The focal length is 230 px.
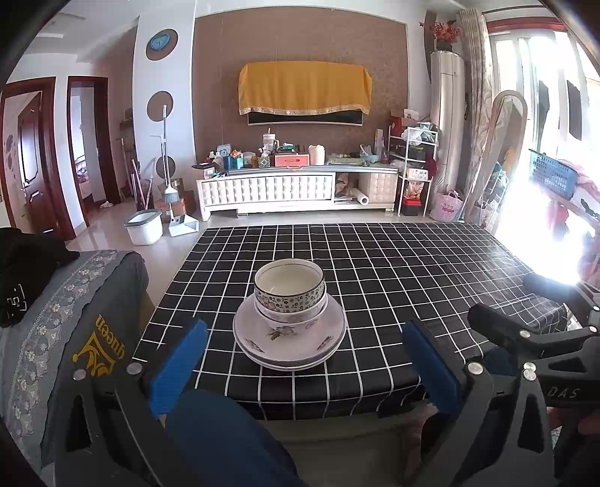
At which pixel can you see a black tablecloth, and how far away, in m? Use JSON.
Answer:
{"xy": [394, 270], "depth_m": 0.558}

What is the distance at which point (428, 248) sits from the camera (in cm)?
65.3

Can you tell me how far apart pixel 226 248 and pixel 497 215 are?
290.4 centimetres

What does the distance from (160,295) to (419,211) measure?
2226 mm

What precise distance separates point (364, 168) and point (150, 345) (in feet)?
6.228

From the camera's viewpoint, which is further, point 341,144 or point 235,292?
point 341,144

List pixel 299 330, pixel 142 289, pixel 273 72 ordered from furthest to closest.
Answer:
pixel 273 72, pixel 142 289, pixel 299 330

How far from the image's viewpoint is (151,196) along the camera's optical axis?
188.7 cm

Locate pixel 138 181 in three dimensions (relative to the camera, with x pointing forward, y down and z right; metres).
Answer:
(1.681, -0.659, -1.545)

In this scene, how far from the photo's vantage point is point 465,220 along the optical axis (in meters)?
1.923

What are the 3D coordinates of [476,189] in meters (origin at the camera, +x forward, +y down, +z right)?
(1.792, -0.628, 1.775)

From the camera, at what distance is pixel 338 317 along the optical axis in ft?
1.191

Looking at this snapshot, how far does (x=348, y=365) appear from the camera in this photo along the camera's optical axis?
0.329m

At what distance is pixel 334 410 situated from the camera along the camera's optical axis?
0.302 metres

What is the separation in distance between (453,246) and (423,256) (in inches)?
6.55

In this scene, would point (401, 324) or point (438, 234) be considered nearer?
point (401, 324)

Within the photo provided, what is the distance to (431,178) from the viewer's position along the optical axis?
5.979 feet

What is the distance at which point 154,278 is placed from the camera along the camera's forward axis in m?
1.196
